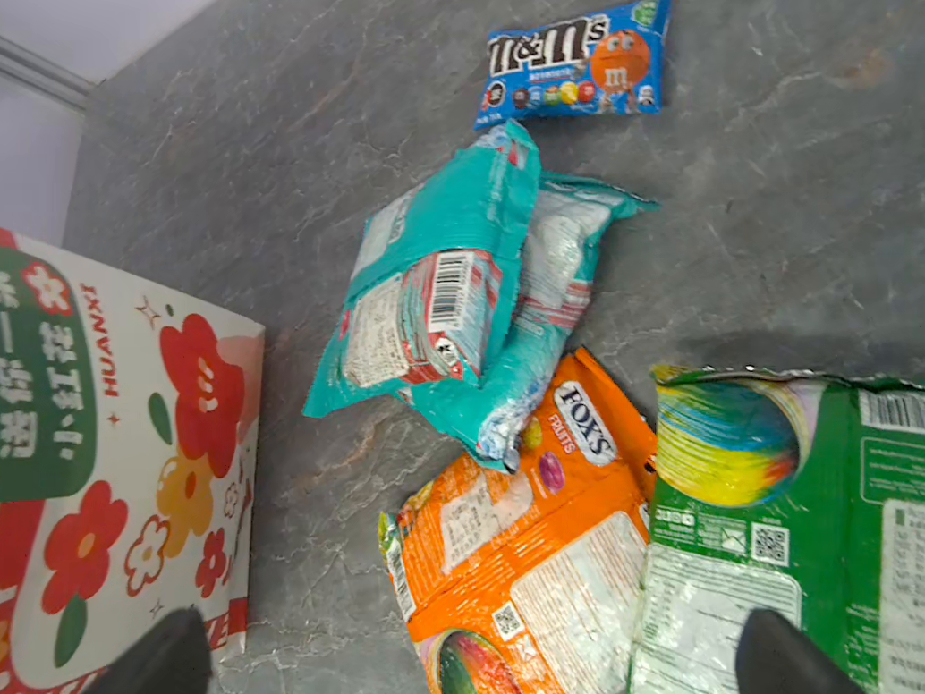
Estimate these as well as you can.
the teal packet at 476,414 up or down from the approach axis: Down.
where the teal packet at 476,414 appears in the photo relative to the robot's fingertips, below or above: Above.
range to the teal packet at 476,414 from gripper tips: 19.1 cm.
